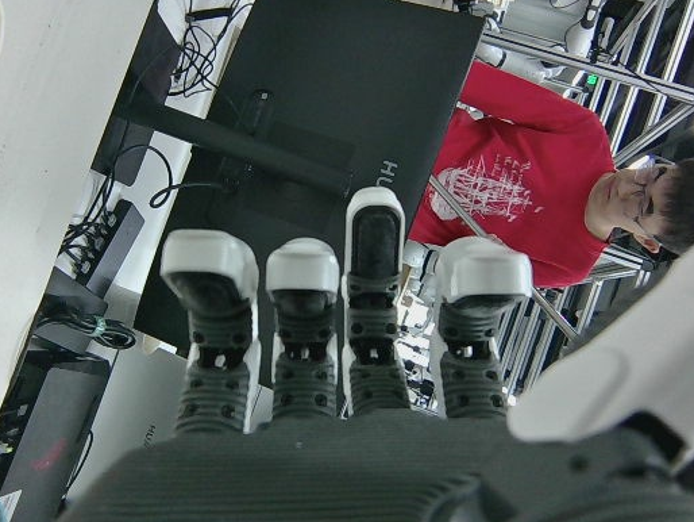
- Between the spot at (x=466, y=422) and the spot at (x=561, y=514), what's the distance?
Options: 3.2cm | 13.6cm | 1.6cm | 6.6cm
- 3.2cm
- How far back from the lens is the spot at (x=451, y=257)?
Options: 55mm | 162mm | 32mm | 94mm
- 162mm
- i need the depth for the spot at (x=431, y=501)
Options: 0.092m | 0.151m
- 0.092m
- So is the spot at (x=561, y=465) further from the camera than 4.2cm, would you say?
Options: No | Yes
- Yes
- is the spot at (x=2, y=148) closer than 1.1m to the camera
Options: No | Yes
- Yes
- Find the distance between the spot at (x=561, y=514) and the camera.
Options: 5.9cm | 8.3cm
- 8.3cm
